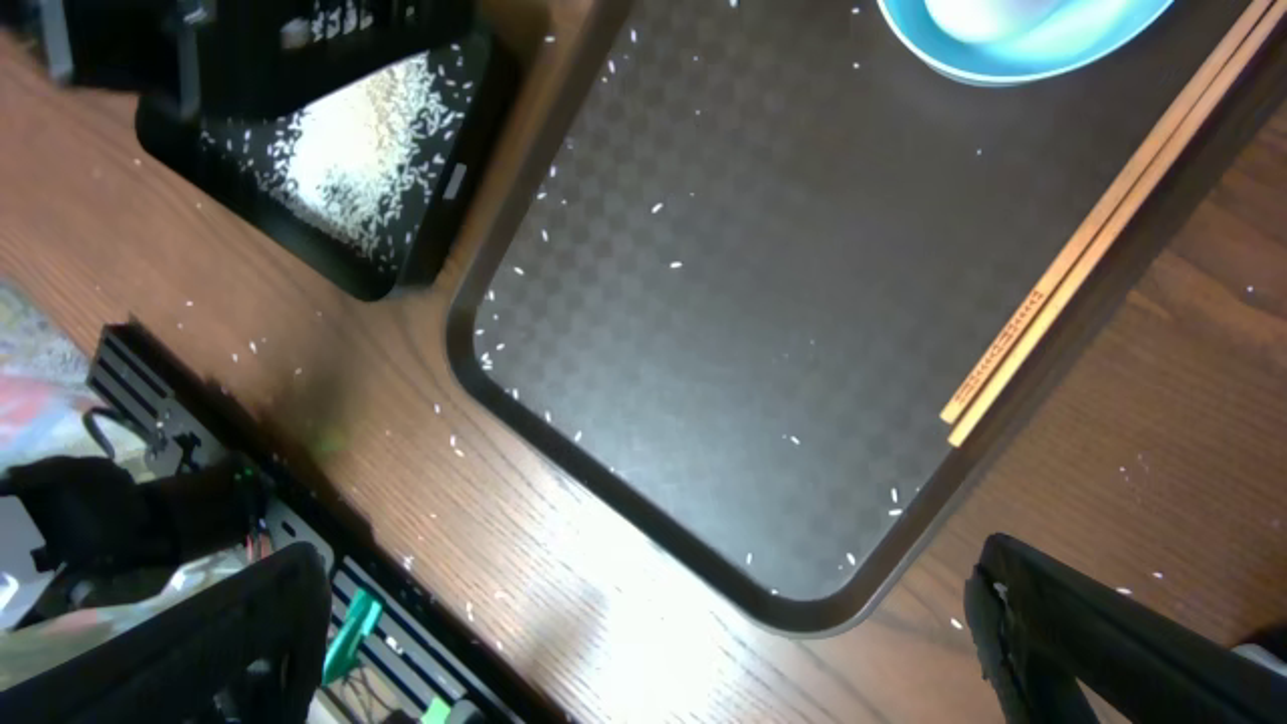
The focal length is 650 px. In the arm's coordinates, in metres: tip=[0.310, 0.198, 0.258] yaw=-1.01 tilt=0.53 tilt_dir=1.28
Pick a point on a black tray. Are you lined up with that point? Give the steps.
Black tray: pixel (865, 194)
Going straight down, the gripper lands at: (820, 406)
Gap right in the image ≈ 0.020 m
Gap up in the image ≈ 0.109 m
Image right, in the arm's axes = (cos(yaw), sin(yaw)) = (cos(-1.01), sin(-1.01)) = (0.532, -0.847)
Image up, in the arm's axes = (-sin(yaw), cos(yaw)) = (0.847, 0.532)
Move = gap right · image right + gap up · image up = 0.020 · (0.532, -0.847) + 0.109 · (0.847, 0.532) = (0.103, 0.041) m
Goal = tip + move = (0.310, 0.198) + (0.103, 0.041) = (0.413, 0.239) m
Length of the move = √(0.103² + 0.041²) = 0.111 m
Lined up (within 0.02 m)? 0.111 ≥ 0.02, so no
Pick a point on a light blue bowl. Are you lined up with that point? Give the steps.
Light blue bowl: pixel (1088, 29)
Going straight down, the gripper lands at: (820, 406)
Gap right in the image ≈ 0.107 m
Gap up in the image ≈ 0.164 m
Image right, in the arm's axes = (cos(yaw), sin(yaw)) = (cos(-1.01), sin(-1.01)) = (0.532, -0.847)
Image up, in the arm's axes = (-sin(yaw), cos(yaw)) = (0.847, 0.532)
Move = gap right · image right + gap up · image up = 0.107 · (0.532, -0.847) + 0.164 · (0.847, 0.532) = (0.196, -0.003) m
Goal = tip + move = (0.310, 0.198) + (0.196, -0.003) = (0.506, 0.195) m
Length of the move = √(0.196² + (-0.003)²) = 0.196 m
Lined up (within 0.02 m)? 0.196 ≥ 0.02, so no
